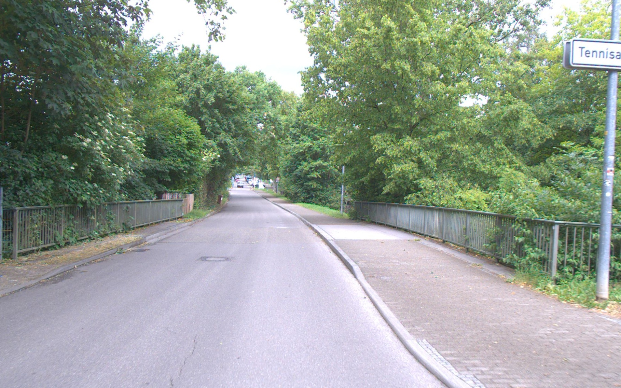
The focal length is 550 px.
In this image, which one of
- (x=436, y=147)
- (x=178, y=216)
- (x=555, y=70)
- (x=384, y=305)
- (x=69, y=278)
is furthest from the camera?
(x=555, y=70)

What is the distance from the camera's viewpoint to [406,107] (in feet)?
75.0

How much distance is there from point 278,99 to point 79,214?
6331 centimetres

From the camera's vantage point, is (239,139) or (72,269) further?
(239,139)

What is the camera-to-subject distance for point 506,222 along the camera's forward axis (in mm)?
11325

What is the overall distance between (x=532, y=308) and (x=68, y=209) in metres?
10.9

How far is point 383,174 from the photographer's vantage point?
2682cm

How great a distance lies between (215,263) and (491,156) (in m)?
15.7

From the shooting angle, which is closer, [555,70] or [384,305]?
[384,305]

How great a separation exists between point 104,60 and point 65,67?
1331 mm

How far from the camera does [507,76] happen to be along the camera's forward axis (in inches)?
940

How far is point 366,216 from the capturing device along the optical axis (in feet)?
94.7

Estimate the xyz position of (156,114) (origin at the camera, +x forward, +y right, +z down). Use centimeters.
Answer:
(2809, -781, -388)

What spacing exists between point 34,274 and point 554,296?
28.2 ft

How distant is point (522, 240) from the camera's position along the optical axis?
970 cm

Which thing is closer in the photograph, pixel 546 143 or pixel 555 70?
pixel 546 143

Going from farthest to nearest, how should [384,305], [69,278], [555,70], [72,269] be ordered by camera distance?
[555,70] > [72,269] > [69,278] > [384,305]

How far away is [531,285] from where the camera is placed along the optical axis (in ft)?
29.4

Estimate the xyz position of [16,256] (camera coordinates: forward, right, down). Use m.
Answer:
(11.33, -6.03, 1.22)

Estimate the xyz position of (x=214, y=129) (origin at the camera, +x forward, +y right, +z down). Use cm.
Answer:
(3898, -682, -436)

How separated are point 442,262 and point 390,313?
4.76 meters

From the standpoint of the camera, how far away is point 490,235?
12.0 m

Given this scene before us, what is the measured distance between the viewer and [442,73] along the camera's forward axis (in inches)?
969
